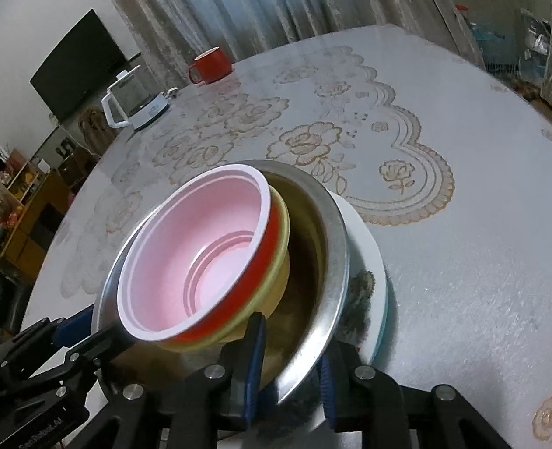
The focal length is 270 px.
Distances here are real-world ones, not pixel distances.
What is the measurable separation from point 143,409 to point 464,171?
0.881ft

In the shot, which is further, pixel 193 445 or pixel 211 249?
pixel 211 249

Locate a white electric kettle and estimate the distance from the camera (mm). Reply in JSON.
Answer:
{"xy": [136, 100], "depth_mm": 629}

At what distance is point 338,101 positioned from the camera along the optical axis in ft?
1.118

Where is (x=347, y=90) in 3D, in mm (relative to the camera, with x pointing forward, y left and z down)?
(355, -103, -200)

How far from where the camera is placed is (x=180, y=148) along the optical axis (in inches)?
17.28

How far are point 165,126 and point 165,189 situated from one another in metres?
0.298

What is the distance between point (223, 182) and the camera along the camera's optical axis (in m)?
0.171

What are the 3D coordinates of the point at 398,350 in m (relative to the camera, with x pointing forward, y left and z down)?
(0.136, -0.073, 0.074)

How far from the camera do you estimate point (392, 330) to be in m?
0.145

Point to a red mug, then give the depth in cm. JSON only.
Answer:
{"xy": [209, 65], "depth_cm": 62.8}

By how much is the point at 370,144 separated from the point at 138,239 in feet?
0.762

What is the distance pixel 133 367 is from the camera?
0.136 m

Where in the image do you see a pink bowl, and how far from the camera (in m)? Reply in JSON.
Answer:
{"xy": [206, 258], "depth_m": 0.186}

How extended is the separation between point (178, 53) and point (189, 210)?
1947 mm

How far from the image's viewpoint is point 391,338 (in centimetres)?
14.2

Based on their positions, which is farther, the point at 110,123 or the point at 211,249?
the point at 110,123

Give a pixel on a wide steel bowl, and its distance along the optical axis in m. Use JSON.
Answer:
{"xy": [338, 258], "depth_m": 0.116}

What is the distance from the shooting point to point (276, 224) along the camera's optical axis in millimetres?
130

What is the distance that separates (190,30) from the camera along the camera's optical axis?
142.0 centimetres

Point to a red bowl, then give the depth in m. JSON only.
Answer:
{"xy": [269, 241], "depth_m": 0.125}

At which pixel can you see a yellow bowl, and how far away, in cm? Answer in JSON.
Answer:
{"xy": [270, 284], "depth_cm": 12.1}

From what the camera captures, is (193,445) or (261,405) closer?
(193,445)
